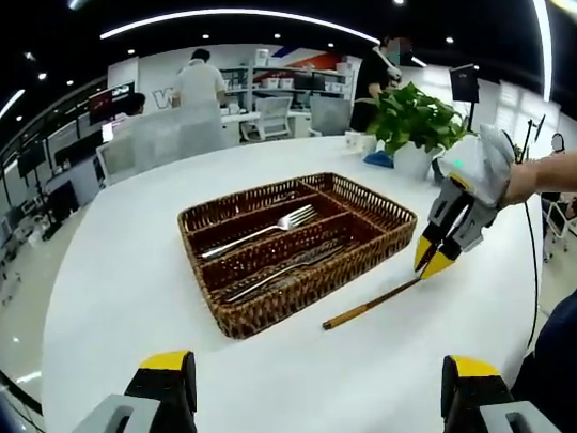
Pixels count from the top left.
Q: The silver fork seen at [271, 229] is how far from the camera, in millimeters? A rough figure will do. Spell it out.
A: three hundred seventy-nine millimetres
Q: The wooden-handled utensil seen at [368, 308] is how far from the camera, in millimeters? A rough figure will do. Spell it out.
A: two hundred forty-five millimetres
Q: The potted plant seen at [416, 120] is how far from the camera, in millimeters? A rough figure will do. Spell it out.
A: five hundred forty-four millimetres
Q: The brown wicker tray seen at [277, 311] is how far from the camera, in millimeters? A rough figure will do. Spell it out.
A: two hundred twenty-six millimetres
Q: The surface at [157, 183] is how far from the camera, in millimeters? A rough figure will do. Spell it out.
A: six hundred seventy-seven millimetres
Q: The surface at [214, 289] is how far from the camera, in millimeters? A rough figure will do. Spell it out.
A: two hundred seventy millimetres
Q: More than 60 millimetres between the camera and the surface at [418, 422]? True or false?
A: true
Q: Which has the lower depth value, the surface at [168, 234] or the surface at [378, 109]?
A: the surface at [168, 234]
